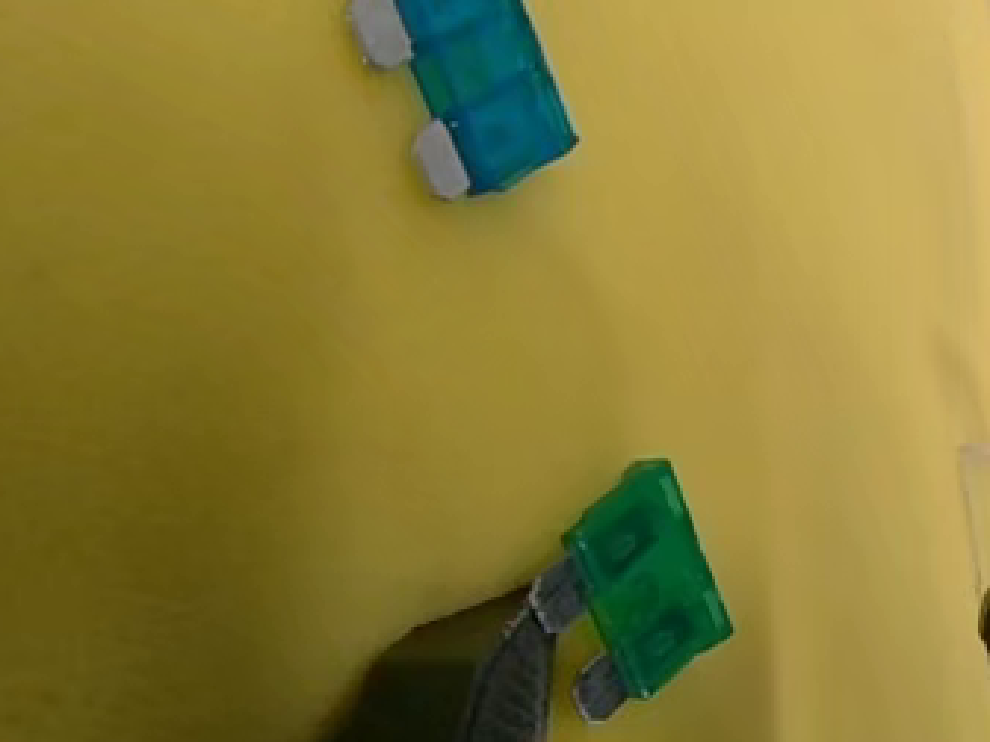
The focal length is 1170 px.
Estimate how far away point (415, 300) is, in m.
0.08
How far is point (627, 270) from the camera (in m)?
0.12
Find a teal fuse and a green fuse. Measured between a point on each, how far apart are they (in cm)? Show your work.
Teal fuse: at (468, 51), depth ≈ 8.9 cm
Green fuse: at (651, 583), depth ≈ 10.0 cm
Difference across the image ≈ 4.3 cm
Depth difference = 10.0 - 8.9 = 1.1 cm
Total distance = √(difference across the image² + depth difference²) = √(4.3² + 1.1²) = 4.4 cm
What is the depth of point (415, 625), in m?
0.08
